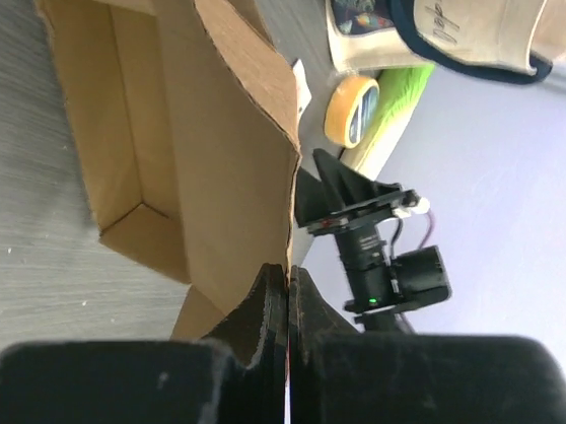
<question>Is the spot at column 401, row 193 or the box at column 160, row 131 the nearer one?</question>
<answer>The box at column 160, row 131</answer>
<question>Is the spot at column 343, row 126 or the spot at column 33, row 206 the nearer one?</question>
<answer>The spot at column 33, row 206</answer>
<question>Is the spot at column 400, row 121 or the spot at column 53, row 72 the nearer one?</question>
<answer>The spot at column 53, row 72</answer>
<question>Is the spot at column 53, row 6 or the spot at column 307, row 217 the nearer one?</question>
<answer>The spot at column 53, row 6</answer>
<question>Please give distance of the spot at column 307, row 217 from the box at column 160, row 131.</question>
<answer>280 mm</answer>
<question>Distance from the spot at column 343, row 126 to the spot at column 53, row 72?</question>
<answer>410 mm</answer>
